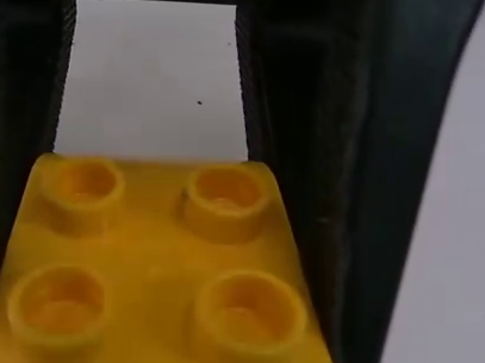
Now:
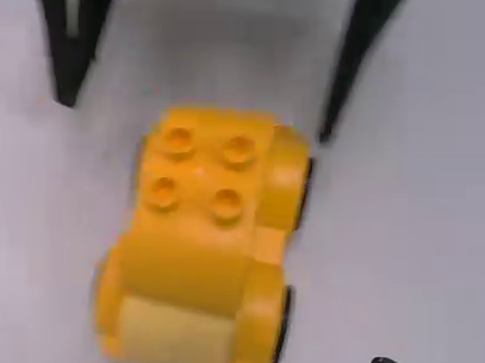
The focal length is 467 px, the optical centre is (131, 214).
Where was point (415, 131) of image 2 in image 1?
[443, 222]
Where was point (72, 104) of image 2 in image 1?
moved
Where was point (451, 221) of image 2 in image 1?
out of view
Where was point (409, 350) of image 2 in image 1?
out of view
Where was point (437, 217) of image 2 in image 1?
out of view
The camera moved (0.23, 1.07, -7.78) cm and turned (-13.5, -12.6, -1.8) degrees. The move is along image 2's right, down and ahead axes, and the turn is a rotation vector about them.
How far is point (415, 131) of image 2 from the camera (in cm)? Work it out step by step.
Match in image 1: (443, 222)
Lens distortion: small
Corrected for the turn = (443, 222) rotated by (13.5, 12.6, 1.8) degrees = (633, 114)
Shift in x = 633 - 415 = 218 px
Pixels from centre = 633 - 131 = 502 px
Depth = (focal length * move right - pixels from centre * move ahead) / shift = (467 * 0.23 - 502 * (-7.78)) / 218 = (107.41 - (-3905.56)) / 218 = 4012.97 / 218 = 18.4 cm
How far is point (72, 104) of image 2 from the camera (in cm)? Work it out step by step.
Match in image 1: it moved, so can't triangulate
Depth by eye: about 18.1 cm
